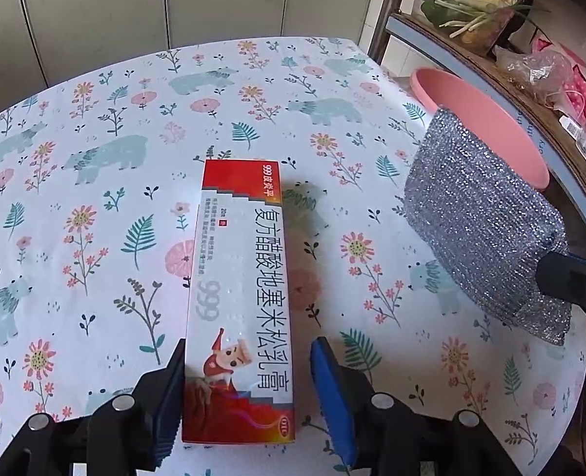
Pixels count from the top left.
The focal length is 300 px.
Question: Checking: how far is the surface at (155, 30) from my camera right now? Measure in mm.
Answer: I'd say 675 mm.

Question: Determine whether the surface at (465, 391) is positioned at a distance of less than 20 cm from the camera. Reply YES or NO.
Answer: YES.

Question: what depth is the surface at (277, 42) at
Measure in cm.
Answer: About 29.5 cm.

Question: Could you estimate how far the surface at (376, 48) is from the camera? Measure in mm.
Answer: It's about 583 mm away.

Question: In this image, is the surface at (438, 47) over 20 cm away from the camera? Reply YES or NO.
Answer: YES.

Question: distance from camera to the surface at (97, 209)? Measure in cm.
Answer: Depth: 15.1 cm.

